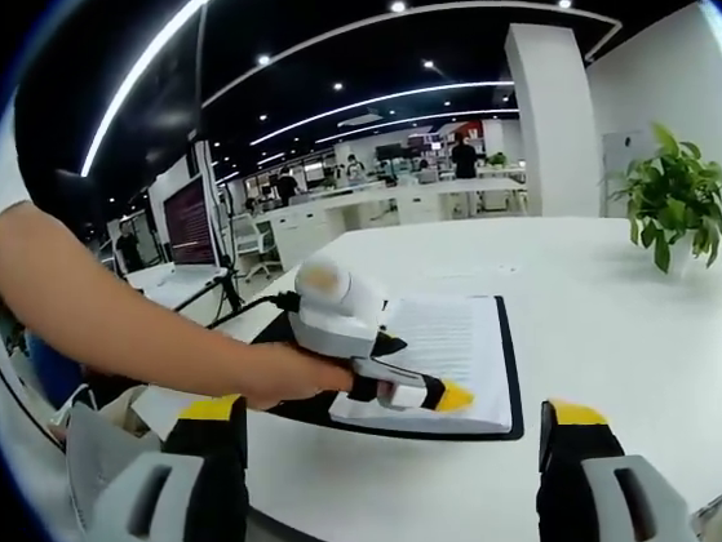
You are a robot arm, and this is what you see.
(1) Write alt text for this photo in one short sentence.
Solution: A person's arm holds a gripper device over printed pages on a white table in an open-plan office.
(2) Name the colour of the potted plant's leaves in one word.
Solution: Green
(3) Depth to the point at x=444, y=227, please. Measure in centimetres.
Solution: 105.2
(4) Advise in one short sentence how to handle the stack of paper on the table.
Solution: Grip the sheets gently by the edge and keep them level so they don't crease or scatter.
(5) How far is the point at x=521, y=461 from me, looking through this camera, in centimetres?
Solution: 18.3
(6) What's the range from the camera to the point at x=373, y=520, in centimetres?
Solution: 16.9
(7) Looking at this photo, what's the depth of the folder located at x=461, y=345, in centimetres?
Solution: 36.2
